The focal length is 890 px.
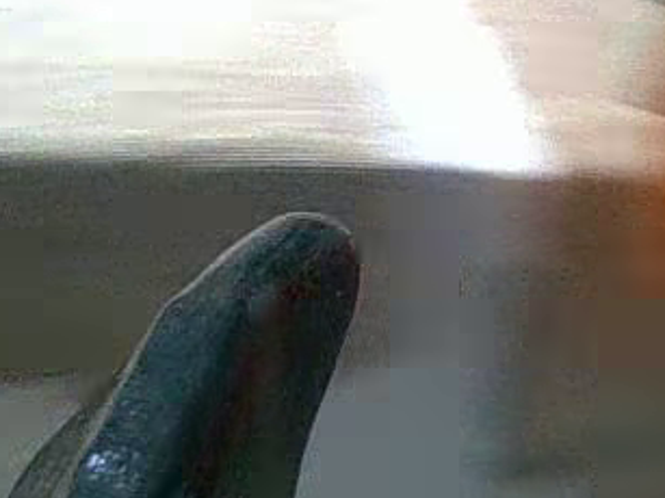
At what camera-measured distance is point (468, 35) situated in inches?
14.06

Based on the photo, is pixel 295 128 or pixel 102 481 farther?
pixel 295 128

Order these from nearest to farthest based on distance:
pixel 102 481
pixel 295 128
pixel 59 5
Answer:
pixel 102 481
pixel 295 128
pixel 59 5

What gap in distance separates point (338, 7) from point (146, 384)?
1.055 feet

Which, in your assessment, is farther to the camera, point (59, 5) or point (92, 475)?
point (59, 5)

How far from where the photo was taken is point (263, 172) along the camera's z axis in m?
0.27

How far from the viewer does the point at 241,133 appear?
0.27 m

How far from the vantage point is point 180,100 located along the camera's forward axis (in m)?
0.29

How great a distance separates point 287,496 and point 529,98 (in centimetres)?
24.8

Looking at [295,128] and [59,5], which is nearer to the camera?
[295,128]

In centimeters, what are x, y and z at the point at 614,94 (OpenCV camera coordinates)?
(10.6, -5.8, 31.9)

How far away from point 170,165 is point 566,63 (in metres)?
0.17

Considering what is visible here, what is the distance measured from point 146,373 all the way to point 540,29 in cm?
33.4

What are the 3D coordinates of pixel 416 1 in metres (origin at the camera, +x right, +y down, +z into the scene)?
(0.038, -0.111, 0.388)

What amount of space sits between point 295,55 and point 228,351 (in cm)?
26.4

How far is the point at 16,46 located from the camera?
0.31m

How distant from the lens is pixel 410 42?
0.34m

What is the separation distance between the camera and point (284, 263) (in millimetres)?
88

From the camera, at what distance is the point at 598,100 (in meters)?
0.31

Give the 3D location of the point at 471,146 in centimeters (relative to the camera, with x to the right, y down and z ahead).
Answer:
(4.4, -3.3, 27.7)

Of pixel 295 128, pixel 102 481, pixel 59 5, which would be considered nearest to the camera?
pixel 102 481

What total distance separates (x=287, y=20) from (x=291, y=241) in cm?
27.5

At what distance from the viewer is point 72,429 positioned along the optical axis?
7.2cm
